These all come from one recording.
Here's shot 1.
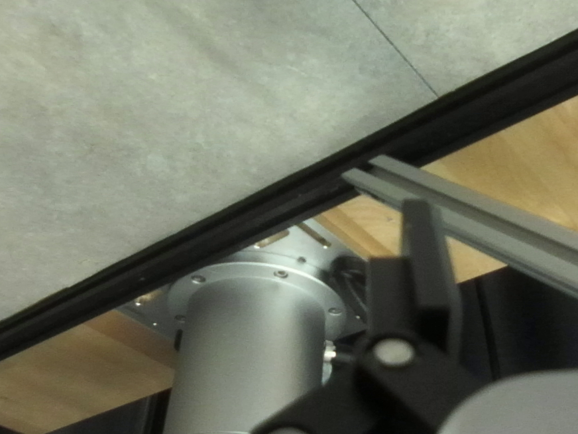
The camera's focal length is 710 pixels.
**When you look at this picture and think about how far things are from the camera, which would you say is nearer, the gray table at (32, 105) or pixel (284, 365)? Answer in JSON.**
{"result": "gray table at (32, 105)"}

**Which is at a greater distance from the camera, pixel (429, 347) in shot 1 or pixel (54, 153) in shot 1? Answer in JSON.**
{"result": "pixel (54, 153) in shot 1"}

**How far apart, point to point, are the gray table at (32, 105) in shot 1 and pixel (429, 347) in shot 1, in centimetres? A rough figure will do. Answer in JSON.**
{"result_cm": 32}

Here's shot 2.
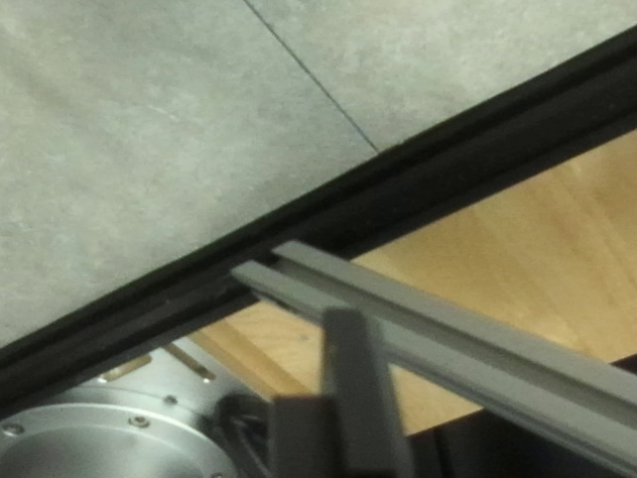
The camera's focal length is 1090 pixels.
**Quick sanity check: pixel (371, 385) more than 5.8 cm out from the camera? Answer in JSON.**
{"result": true}

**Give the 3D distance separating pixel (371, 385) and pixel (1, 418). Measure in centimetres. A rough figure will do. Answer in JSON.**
{"result_cm": 36}

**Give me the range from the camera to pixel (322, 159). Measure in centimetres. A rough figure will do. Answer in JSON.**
{"result_cm": 36}

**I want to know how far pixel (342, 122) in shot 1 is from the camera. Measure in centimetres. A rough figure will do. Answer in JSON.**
{"result_cm": 37}

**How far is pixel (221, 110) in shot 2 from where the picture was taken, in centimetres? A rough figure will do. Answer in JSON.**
{"result_cm": 34}

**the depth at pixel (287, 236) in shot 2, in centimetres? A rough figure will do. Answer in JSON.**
{"result_cm": 37}

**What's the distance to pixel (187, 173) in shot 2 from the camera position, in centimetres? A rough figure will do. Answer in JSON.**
{"result_cm": 36}

